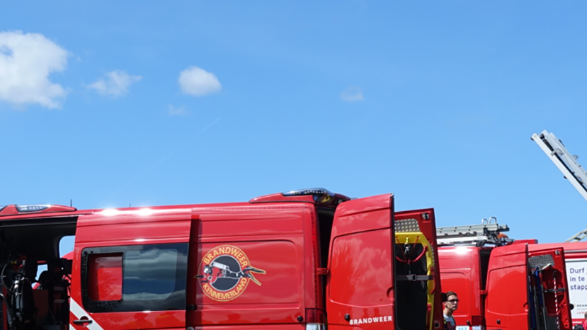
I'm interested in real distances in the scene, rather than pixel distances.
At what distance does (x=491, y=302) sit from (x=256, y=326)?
27.3 feet

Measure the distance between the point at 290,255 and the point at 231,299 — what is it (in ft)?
2.82

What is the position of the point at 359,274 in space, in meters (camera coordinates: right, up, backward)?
(0.69, -1.14, -9.90)

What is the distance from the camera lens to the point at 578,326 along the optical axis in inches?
643

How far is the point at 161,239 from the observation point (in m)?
11.0

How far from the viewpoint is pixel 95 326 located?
11.1m

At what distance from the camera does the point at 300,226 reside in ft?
34.3

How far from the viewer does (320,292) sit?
10.2m

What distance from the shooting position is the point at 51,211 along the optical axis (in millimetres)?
12216

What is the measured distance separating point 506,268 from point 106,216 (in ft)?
28.3

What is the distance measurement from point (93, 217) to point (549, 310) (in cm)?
946

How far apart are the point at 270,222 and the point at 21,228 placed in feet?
12.5

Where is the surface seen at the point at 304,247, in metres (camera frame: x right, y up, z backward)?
(0.12, -0.90, -10.37)

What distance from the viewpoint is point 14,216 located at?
12355 millimetres

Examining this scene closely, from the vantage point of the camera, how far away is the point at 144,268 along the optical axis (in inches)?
433

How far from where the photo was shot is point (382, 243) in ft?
32.0

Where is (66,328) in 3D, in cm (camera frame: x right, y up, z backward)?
(-309, -222, -1280)

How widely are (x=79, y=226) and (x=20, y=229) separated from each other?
146cm
